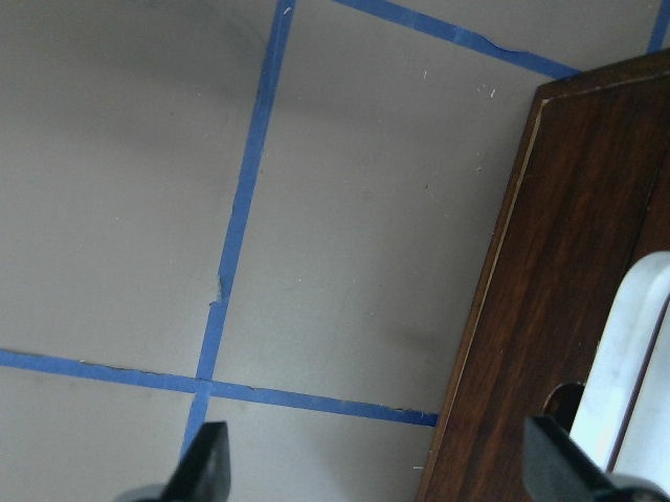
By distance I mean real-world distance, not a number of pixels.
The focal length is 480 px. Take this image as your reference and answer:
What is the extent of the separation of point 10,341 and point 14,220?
0.226 feet

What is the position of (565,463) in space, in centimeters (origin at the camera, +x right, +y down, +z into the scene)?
(5.5, 5.3, 11.8)

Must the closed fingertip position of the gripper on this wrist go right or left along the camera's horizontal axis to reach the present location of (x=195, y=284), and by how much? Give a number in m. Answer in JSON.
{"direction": "left", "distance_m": 0.097}

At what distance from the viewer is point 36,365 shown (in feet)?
0.901

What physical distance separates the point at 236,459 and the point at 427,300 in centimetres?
16.0

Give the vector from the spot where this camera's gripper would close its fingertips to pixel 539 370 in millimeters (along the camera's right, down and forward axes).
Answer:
(90, 2, 86)

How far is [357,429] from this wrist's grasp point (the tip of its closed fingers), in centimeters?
17.4

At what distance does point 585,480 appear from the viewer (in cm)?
11.0

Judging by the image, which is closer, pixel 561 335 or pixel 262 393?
pixel 561 335

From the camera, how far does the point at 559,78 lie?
0.308 m

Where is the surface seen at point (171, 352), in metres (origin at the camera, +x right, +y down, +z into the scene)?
(-0.102, 0.063, 0.289)

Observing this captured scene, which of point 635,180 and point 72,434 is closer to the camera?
point 635,180

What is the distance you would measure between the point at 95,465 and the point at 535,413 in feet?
0.838

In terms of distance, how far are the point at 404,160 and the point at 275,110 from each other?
0.083 m

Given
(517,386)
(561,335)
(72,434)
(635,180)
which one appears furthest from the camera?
(72,434)

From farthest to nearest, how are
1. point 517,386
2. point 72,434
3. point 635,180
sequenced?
point 72,434, point 517,386, point 635,180

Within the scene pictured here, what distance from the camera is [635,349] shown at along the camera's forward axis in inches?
6.32

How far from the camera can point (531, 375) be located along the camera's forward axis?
0.823 ft

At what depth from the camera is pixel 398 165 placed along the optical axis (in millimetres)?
298

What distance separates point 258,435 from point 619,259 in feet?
0.758

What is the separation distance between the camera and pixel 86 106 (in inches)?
10.15

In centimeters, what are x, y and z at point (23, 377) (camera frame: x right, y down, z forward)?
(-18.1, 7.4, 27.4)

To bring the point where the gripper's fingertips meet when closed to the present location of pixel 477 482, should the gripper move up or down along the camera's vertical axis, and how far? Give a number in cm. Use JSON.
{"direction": "down", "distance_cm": 7.4}

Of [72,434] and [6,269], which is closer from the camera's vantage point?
[6,269]

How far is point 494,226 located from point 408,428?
0.487 ft

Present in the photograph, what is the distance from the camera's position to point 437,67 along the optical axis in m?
0.292

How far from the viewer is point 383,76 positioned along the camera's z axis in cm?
28.7
